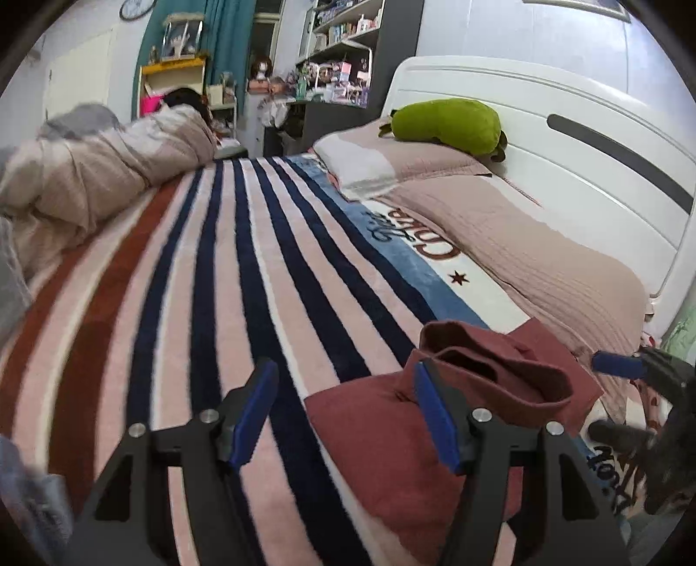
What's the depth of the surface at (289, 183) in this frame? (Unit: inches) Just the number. 28.1
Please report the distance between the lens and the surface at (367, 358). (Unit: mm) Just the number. 266
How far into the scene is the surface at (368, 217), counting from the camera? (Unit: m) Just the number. 0.568
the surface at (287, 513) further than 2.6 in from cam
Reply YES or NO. YES
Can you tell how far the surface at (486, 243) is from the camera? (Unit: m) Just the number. 0.440
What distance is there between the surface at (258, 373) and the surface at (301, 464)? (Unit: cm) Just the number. 11.7
